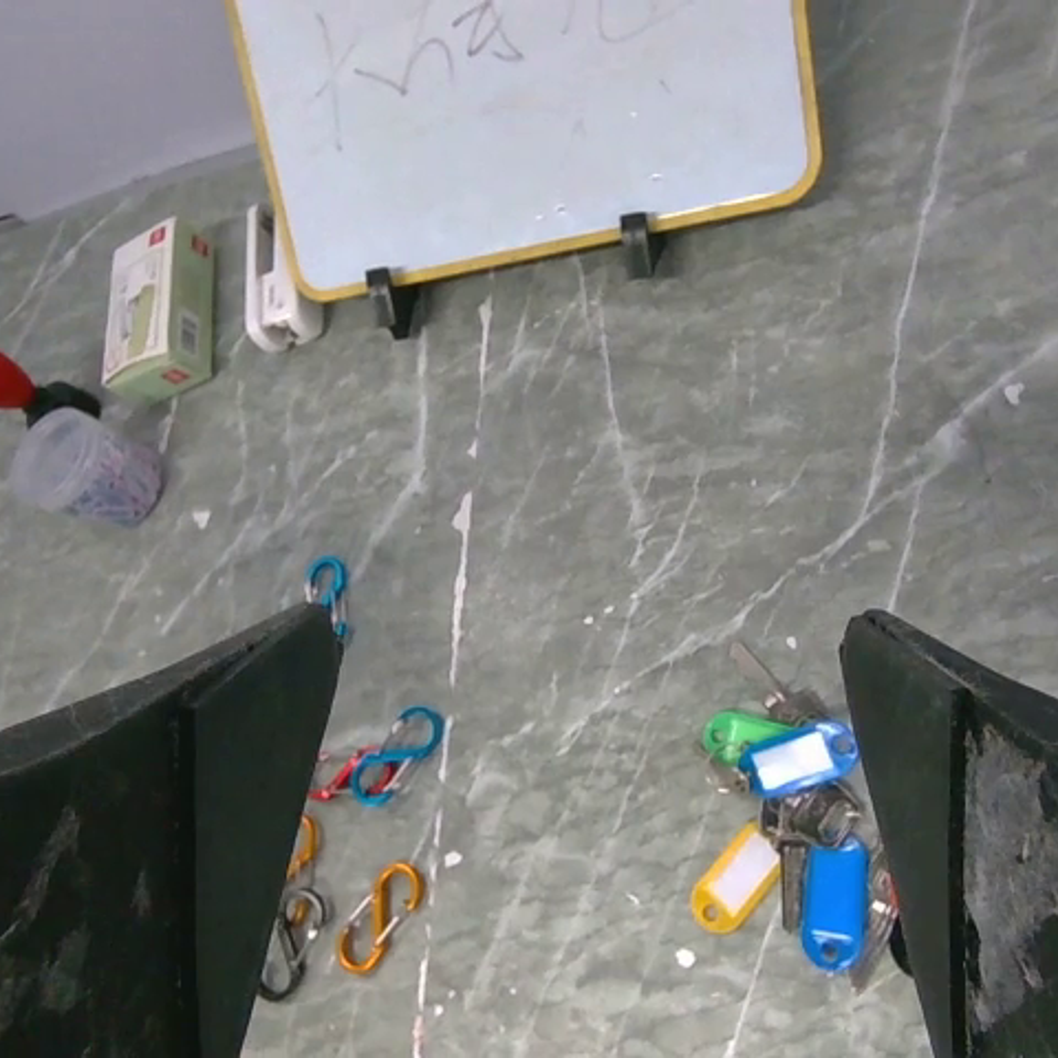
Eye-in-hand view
Input: From a fixed spot the same distance from both, which of the green-white box seen at (x=159, y=276) or the blue tag seen at (x=836, y=871) would need less zoom to fill the frame?
[A] the green-white box
[B] the blue tag
Output: A
Input: If this photo were mirrored by mistake, on which side of the blue clip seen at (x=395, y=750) would the blue tag seen at (x=836, y=871) appear, right or left?
[A] left
[B] right
Output: A
Input: If this photo were mirrored left-to-right, would the blue tag seen at (x=836, y=871) then appear to the left of the blue clip?
[A] yes
[B] no
Output: A
Input: If this photo were printed as a transparency, would the green-white box seen at (x=159, y=276) appear on the left or right when viewed face-down?
[A] left
[B] right
Output: B
